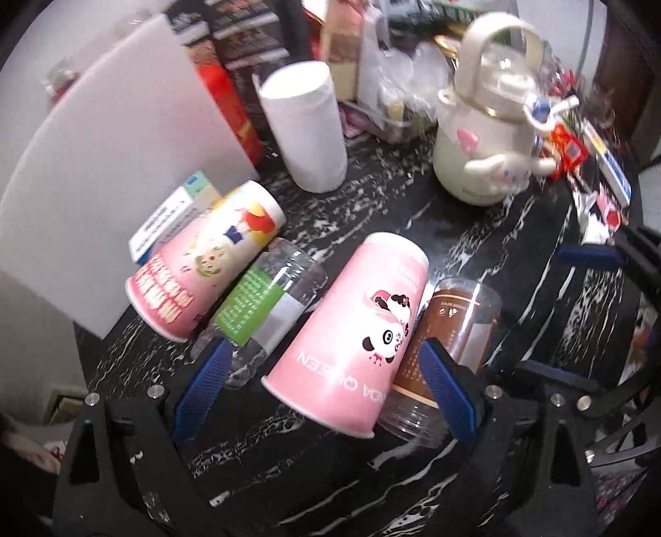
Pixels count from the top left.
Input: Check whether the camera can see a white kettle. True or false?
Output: true
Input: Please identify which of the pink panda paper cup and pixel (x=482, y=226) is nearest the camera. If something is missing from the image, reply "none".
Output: the pink panda paper cup
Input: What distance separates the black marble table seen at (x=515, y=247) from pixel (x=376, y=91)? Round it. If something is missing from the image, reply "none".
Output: 24 cm
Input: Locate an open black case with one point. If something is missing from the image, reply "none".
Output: none
